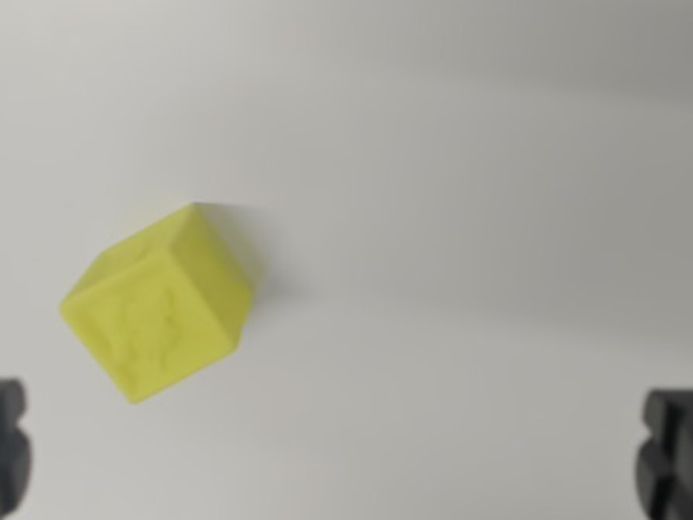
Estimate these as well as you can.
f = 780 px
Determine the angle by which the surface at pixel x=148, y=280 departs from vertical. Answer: ~86 degrees
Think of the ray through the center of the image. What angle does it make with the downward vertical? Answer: ~25 degrees
